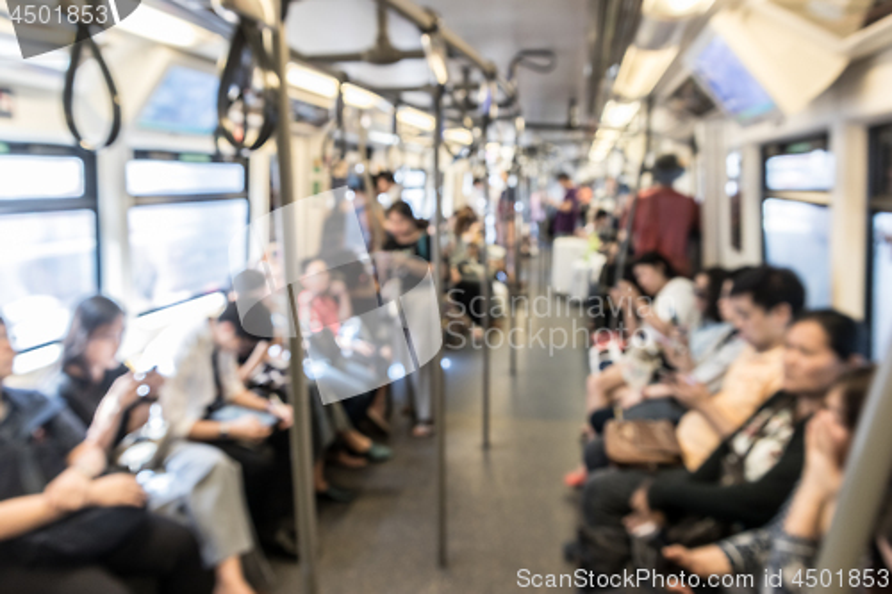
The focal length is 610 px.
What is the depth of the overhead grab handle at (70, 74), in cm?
107.7
